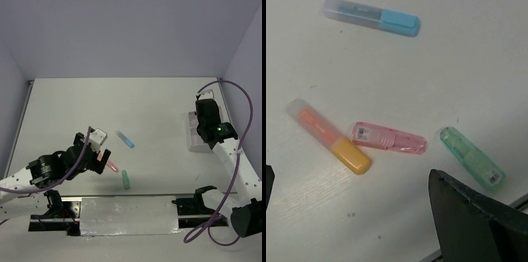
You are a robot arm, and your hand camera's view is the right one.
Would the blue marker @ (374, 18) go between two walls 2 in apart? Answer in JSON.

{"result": true}

